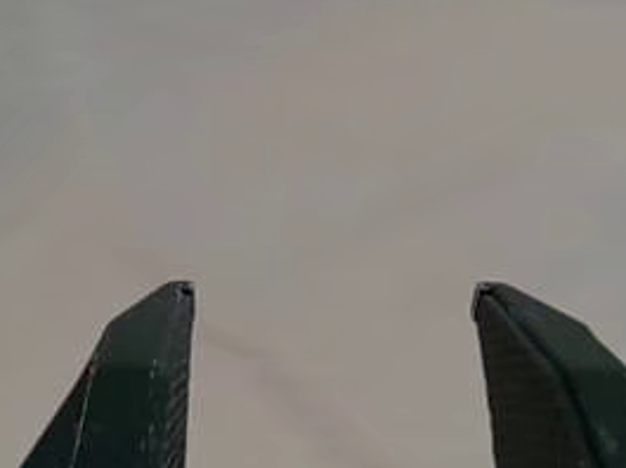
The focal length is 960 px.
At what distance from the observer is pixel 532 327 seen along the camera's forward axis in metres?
0.097

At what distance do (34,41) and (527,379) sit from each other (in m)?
0.781

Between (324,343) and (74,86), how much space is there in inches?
13.95

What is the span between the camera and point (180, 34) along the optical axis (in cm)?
81.7

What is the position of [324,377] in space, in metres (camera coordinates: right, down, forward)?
(0.005, 0.075, 0.513)

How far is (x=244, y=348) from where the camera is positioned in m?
0.527

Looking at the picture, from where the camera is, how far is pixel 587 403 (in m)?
0.084

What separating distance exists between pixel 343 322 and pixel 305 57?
321mm

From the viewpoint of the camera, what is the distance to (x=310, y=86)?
0.770 m

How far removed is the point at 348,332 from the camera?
54.1 cm

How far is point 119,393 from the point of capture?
0.081 meters

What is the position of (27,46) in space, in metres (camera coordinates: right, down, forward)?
(-0.246, -0.161, 0.801)

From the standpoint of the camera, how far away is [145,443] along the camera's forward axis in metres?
0.077

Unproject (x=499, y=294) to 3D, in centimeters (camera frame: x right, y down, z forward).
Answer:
(2.0, 0.6, 10.5)

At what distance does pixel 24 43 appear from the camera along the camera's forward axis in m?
0.804
